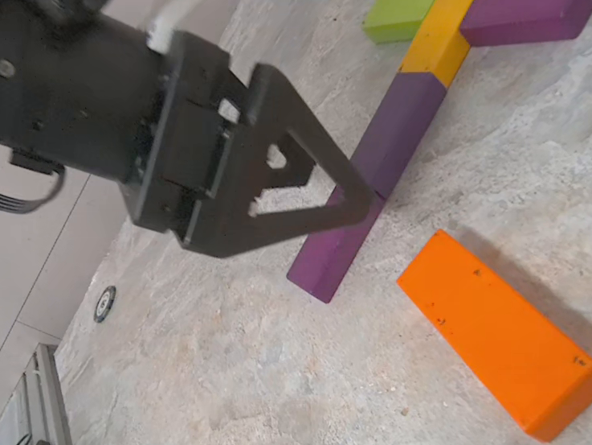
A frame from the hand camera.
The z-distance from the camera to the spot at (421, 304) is 22.3cm.
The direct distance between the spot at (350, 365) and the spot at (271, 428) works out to 6.0cm.
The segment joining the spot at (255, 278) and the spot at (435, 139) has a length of 14.5cm.
